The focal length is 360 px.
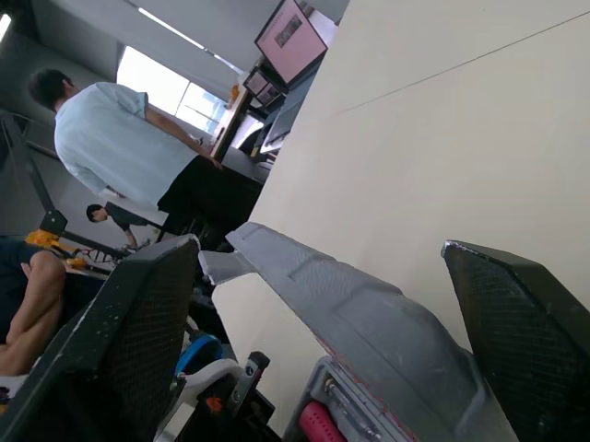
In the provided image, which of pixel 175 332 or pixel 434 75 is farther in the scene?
pixel 434 75

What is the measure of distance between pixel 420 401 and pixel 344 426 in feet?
0.65

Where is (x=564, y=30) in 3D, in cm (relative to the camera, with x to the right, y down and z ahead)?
(16.5, -11.9, 21.7)

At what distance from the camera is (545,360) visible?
6.1 cm

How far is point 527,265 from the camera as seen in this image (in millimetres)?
70

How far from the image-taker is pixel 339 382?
258 mm

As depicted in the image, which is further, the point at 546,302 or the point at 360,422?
the point at 360,422

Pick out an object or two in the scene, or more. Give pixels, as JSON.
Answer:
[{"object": "person", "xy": [119, 157]}]

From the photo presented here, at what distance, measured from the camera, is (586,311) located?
0.199 ft

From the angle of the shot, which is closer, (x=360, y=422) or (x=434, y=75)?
(x=360, y=422)

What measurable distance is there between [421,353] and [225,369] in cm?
20.0

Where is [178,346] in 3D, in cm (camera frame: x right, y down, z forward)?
(-2.7, 2.9, 8.3)

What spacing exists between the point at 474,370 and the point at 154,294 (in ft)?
0.23

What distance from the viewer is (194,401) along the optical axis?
22.3cm

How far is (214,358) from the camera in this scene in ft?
0.97

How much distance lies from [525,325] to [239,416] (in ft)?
0.72

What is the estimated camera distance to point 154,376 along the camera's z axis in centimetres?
7.0

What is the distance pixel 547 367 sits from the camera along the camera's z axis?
0.199 feet
